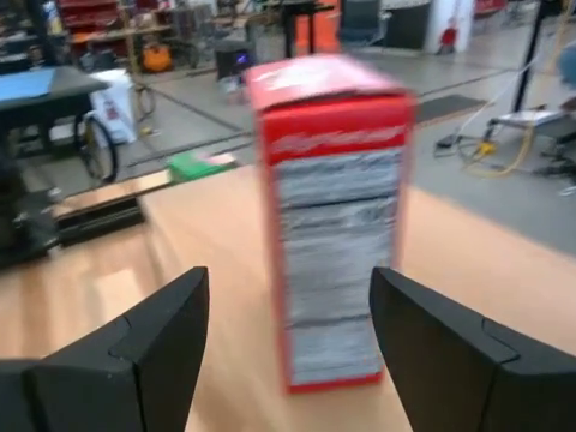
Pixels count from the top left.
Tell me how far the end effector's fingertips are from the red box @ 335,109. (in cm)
roughly 5.3 cm

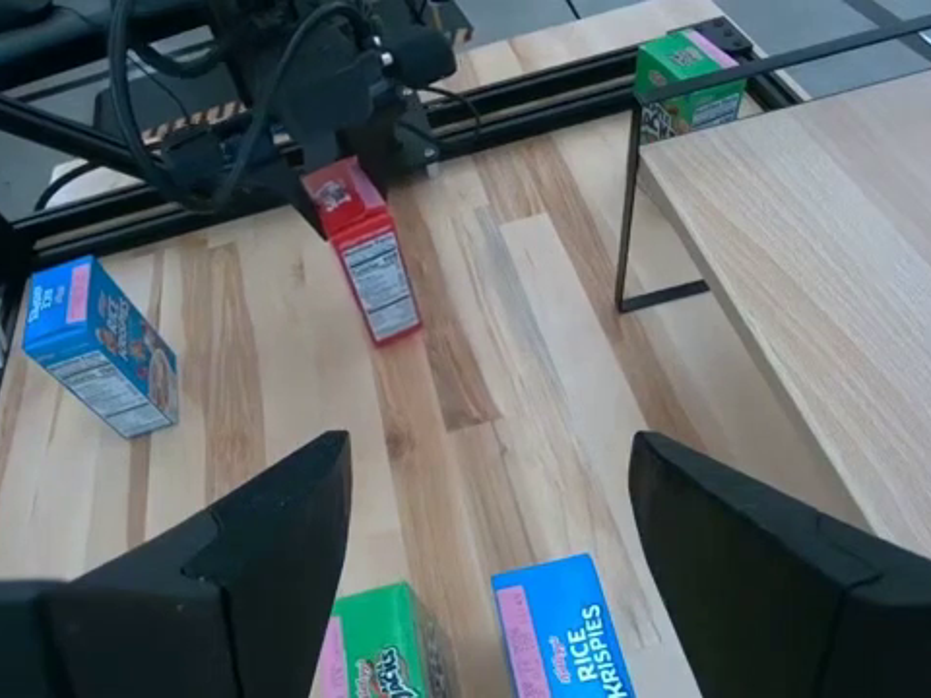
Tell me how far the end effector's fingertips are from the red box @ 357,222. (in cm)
roughly 32.0 cm

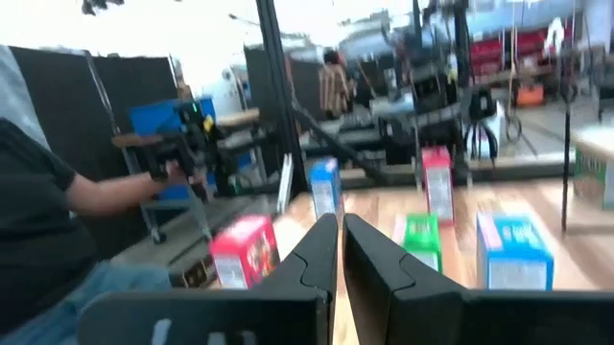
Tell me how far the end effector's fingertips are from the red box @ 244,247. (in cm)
roughly 24.9 cm

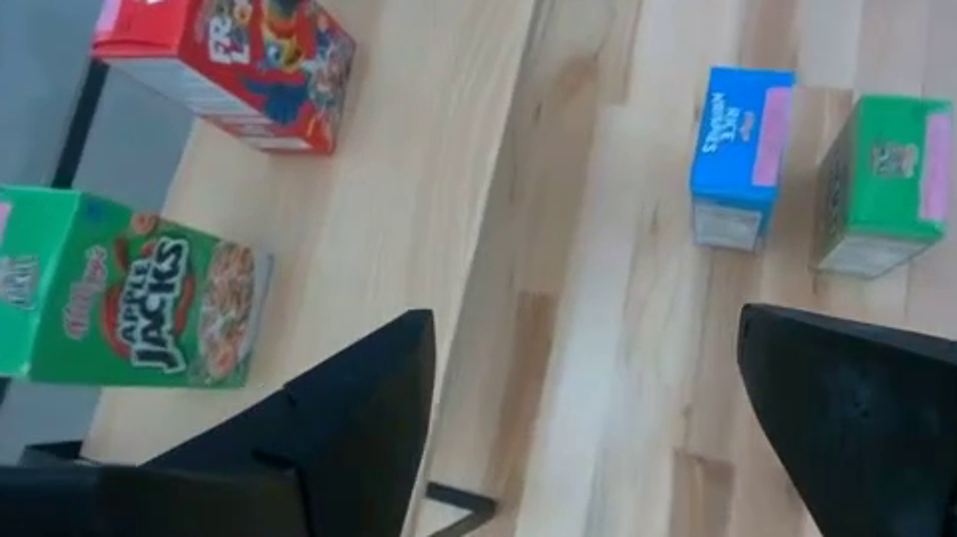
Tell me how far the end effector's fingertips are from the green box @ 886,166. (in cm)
roughly 26.4 cm

